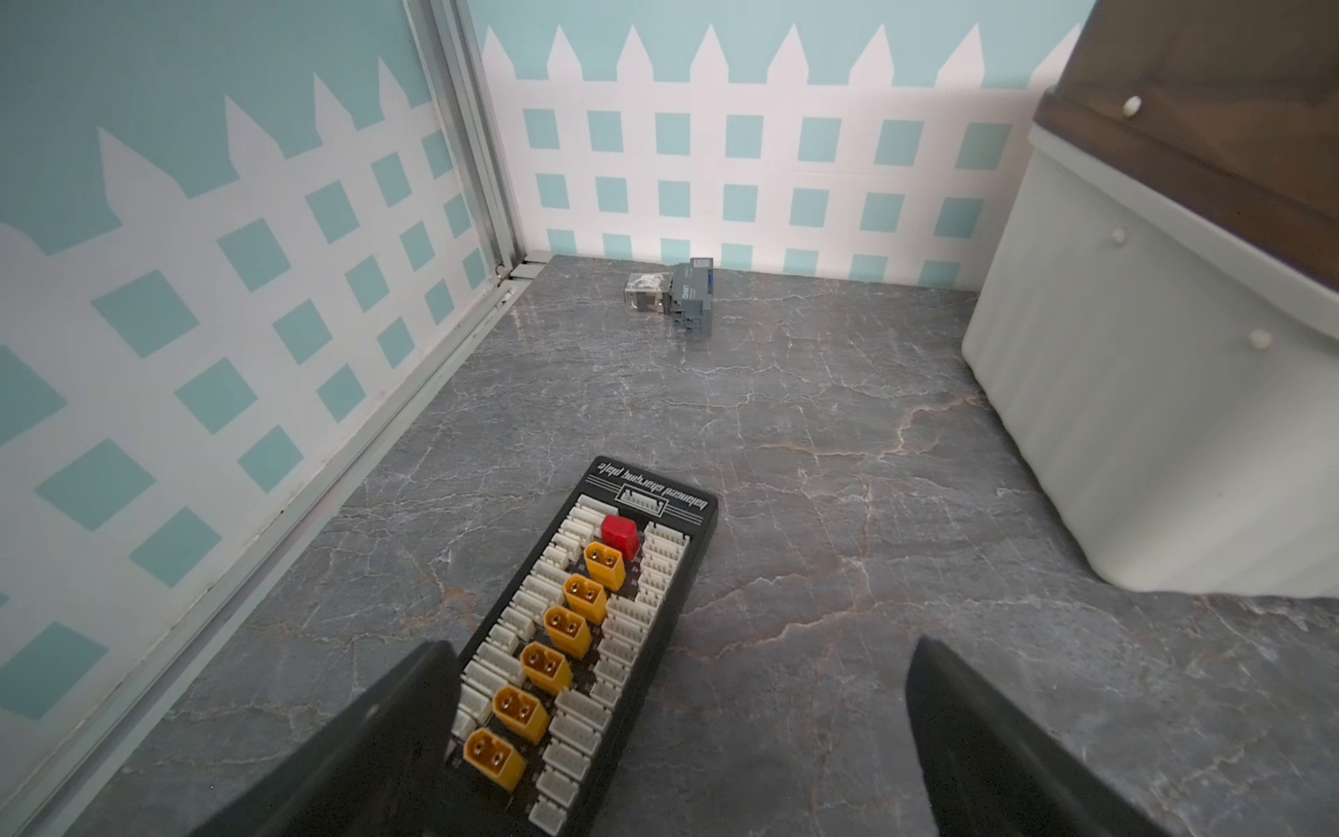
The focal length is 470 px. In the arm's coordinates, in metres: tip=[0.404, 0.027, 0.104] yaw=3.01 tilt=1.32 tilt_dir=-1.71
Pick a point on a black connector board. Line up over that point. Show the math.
Black connector board: pixel (671, 510)
Where the gripper would land: (679, 794)
Gap right in the picture ~ -0.003 m
Gap up in the picture ~ 0.095 m
Picture right, in the arm's axes = (cos(yaw), sin(yaw)) = (cos(3.01), sin(3.01)) = (-0.991, 0.131)
Picture up, in the arm's axes = (-sin(yaw), cos(yaw)) = (-0.131, -0.991)
Move = gap right * picture right + gap up * picture up = -0.003 * (-0.991, 0.131) + 0.095 * (-0.131, -0.991) = (-0.009, -0.095) m
New position = tip + move = (0.404, 0.027) + (-0.009, -0.095) = (0.395, -0.068) m
Distance to move = sqrt((-0.009)**2 + (-0.095)**2) = 0.095 m
Lined up before moving (within 0.02 m)? 0.095 >= 0.02, so no
